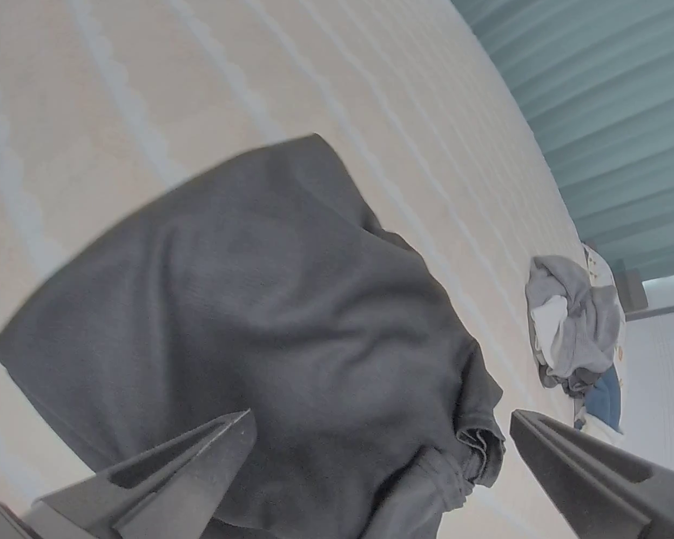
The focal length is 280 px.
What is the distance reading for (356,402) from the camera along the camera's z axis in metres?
0.151

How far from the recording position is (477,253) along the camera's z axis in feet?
1.009

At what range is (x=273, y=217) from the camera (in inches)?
5.98

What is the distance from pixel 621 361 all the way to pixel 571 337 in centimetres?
64.1

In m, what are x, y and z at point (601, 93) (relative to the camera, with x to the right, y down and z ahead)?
(1.170, -0.845, 0.800)

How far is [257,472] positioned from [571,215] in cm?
174.9

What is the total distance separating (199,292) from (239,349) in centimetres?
3.2

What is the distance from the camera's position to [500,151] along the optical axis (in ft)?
1.606

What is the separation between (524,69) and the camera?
99.5 centimetres

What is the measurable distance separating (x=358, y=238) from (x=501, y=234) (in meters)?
0.305

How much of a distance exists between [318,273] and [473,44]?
3.623 feet

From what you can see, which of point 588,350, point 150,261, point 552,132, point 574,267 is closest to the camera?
point 150,261

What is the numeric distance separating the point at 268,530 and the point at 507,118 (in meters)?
0.926

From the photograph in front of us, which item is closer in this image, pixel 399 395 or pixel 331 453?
pixel 331 453

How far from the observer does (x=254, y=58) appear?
0.189 metres

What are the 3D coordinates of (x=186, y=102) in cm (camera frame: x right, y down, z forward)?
(-9.6, -10.3, 15.2)

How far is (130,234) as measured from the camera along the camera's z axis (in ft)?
0.370

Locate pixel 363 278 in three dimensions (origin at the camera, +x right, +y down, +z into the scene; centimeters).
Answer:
(1.6, 0.5, 16.6)

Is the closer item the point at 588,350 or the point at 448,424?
the point at 448,424

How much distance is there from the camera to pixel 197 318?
0.396 ft

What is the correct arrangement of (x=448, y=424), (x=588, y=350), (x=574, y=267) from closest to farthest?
(x=448, y=424), (x=588, y=350), (x=574, y=267)

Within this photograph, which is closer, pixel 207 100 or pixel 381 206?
pixel 207 100

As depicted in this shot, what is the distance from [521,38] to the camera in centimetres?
91.8
